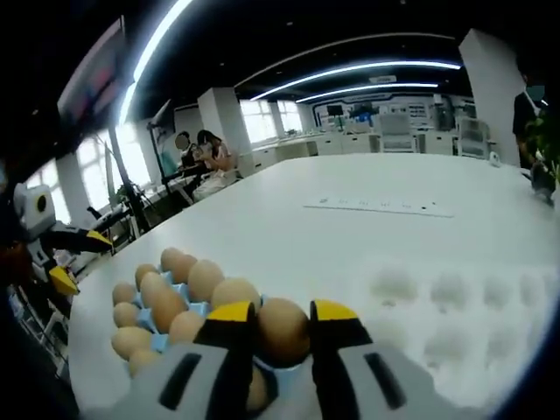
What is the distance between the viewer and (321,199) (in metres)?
0.39

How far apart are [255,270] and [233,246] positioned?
0.284ft

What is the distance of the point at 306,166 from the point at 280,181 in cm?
19.6

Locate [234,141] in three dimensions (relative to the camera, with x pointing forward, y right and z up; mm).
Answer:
(4020, -1127, 1780)

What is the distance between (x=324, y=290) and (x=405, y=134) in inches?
93.18

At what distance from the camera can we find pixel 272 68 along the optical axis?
3283 mm

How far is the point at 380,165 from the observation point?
1.760ft

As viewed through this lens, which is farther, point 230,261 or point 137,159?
point 137,159

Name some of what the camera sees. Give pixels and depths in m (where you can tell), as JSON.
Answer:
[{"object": "white tray", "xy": [455, 315]}, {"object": "egg", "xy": [282, 330], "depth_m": 0.084}]

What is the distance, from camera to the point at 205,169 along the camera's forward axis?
7.353 ft

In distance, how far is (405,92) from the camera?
4.29 meters

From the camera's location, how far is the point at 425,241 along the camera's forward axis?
18.4 centimetres

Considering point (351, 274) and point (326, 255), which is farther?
point (326, 255)

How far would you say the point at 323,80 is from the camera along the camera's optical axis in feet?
15.03

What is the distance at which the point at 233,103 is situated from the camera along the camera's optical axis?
3814 mm

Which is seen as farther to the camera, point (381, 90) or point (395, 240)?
point (381, 90)

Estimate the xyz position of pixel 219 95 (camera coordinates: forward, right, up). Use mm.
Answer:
(3470, -1487, 2835)

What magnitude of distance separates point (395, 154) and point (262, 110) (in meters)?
5.87
